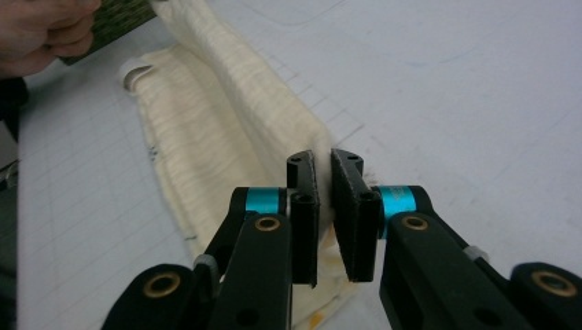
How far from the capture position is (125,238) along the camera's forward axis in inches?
7.46

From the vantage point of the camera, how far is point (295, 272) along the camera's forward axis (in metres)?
0.080

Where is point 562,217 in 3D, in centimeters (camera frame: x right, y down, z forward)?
(12.1, 2.4, 13.3)

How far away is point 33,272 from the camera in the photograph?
19.3 centimetres

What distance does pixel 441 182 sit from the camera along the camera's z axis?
0.514 ft

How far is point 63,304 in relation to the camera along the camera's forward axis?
0.174m

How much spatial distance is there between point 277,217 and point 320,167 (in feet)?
0.204

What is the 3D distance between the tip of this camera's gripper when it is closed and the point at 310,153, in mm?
13

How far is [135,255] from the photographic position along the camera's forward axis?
0.591ft

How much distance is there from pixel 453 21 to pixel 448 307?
245 millimetres

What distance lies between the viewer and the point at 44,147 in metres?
0.276

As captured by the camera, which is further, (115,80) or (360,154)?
(115,80)

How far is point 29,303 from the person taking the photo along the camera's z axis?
7.12 inches

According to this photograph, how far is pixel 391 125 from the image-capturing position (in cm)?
18.6

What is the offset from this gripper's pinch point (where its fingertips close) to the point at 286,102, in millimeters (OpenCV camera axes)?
(-11, -43, 66)

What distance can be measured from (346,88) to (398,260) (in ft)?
0.552

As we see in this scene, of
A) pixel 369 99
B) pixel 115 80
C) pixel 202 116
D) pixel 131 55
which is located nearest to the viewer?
pixel 369 99

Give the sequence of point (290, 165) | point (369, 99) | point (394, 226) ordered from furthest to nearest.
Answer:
point (369, 99), point (290, 165), point (394, 226)

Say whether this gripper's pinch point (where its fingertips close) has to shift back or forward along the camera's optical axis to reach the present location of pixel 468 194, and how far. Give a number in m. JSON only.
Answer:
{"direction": "forward", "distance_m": 0.037}

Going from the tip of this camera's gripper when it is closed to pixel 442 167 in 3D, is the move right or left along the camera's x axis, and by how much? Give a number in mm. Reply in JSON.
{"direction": "right", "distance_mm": 74}

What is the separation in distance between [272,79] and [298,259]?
0.468 ft

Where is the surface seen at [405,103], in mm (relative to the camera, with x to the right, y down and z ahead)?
(74, -39, 193)

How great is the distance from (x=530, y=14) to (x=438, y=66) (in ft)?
0.256

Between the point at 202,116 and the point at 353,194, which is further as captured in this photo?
the point at 202,116

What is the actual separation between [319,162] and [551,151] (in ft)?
0.398

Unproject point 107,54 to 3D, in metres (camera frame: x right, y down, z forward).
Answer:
(-0.219, -0.132, 0.354)

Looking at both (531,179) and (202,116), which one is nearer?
(531,179)
